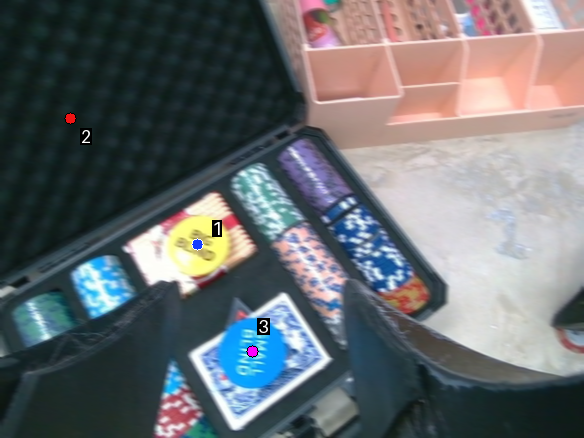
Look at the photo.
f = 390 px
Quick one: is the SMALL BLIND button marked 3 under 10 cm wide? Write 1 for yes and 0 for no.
1
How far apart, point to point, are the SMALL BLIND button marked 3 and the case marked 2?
24.1 cm
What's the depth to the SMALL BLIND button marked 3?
28.8 cm
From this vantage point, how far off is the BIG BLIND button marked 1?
31.4 cm
